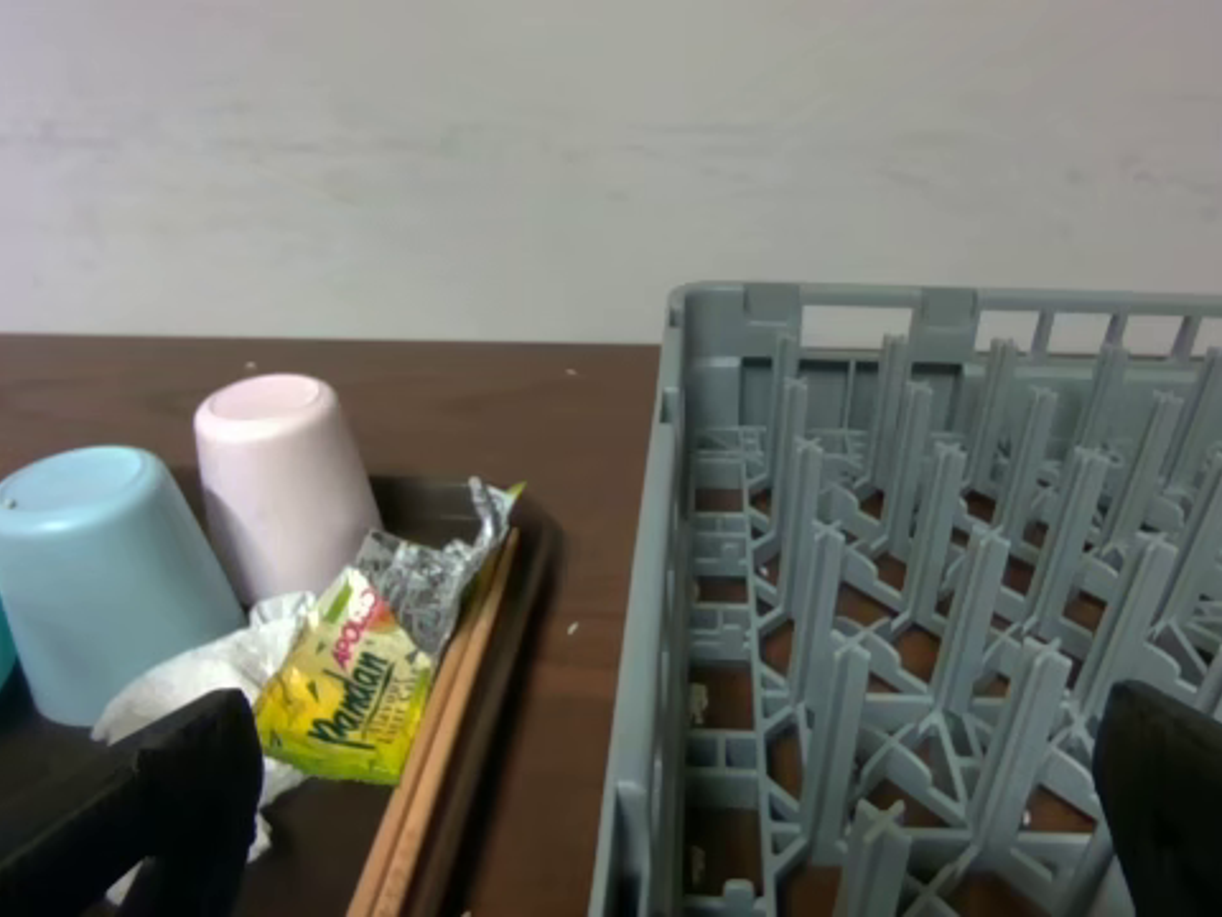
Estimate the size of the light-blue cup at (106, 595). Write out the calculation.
Actual size ≈ 8.4 cm
Edge pixels: (36, 462), (145, 669)
Size in pixels = √((145 - 36)² + (669 - 462)²) = 234 px
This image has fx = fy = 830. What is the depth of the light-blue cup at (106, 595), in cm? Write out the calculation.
Depth = focal length × actual size / size in pixels = 830 × 8.4 / 234 = 29.8 cm
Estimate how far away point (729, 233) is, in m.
0.573
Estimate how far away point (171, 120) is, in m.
0.542
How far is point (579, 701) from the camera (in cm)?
32.1
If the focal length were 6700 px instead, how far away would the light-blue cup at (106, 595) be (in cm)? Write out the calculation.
Depth = focal length × actual size / size in pixels = 6700 × 8.4 / 234 = 240.5 cm
